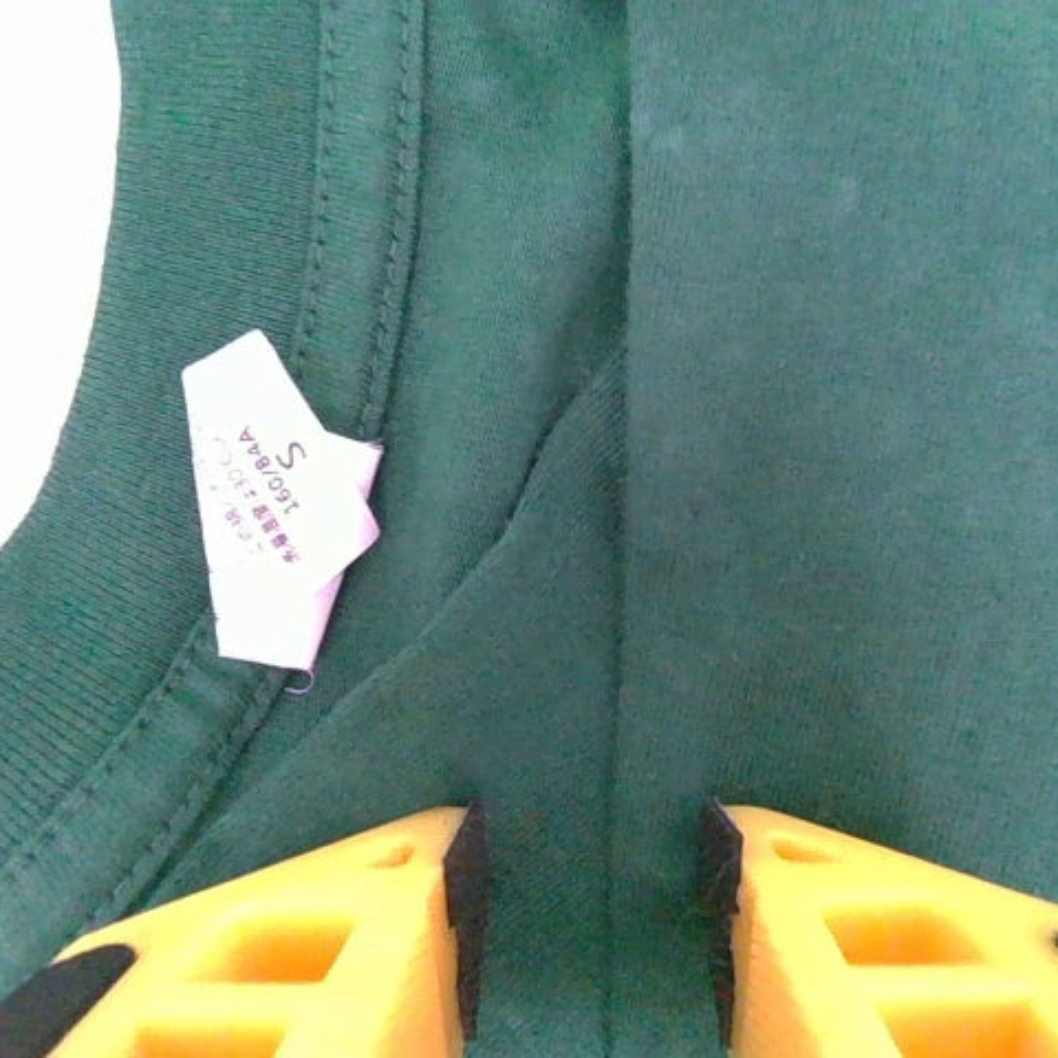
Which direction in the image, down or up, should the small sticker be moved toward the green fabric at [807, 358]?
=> Up.
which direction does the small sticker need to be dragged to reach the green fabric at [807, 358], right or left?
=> Right.
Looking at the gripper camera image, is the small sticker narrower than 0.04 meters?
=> Yes.
